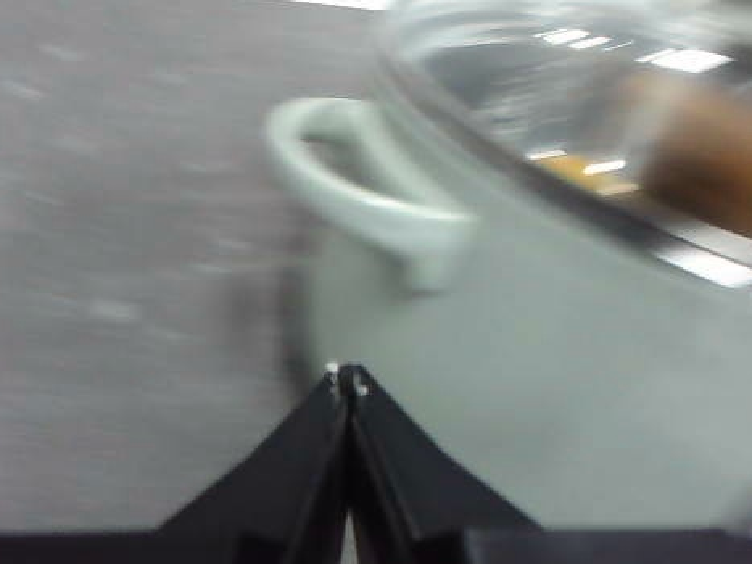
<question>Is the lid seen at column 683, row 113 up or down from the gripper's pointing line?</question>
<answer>up</answer>
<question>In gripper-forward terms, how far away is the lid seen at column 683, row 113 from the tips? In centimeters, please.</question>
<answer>15.3</answer>
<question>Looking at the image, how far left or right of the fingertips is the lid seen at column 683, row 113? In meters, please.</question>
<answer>0.123 to the right</answer>
